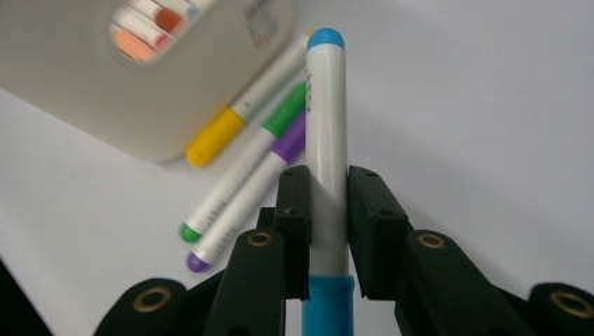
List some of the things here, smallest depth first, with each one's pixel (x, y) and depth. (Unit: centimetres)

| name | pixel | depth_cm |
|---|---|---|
| white plastic container | [62, 58] | 11.8 |
| purple marker | [226, 228] | 19.0 |
| green marker | [279, 121] | 21.0 |
| yellow marker | [212, 139] | 21.2 |
| orange marker | [130, 45] | 24.7 |

